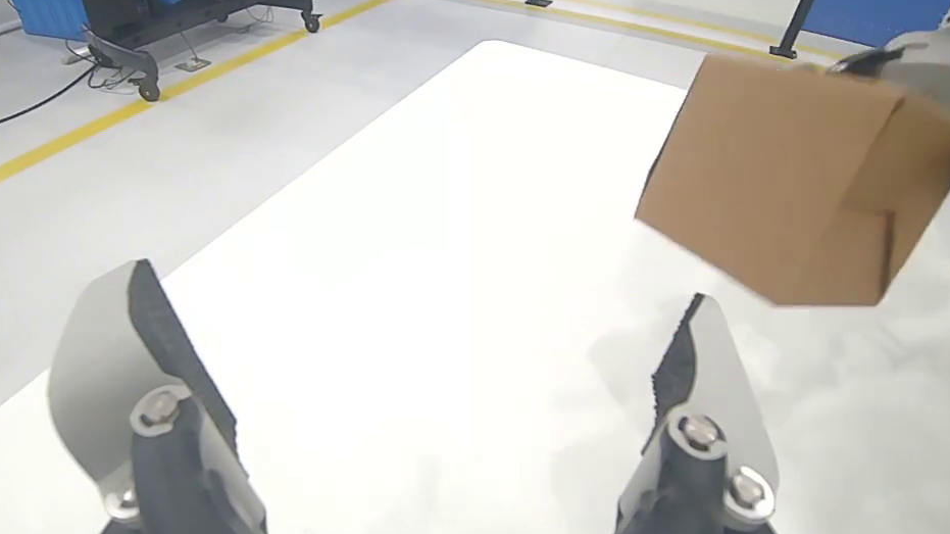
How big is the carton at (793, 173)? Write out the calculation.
True size ≈ 11.4 cm
Edges: (676, 117), (920, 235)
Size in pixels = sqrt((920 - 676)^2 + (235 - 117)^2) = 271 px
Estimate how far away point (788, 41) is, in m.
2.48
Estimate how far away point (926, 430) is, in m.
0.31
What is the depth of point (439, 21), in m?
2.70
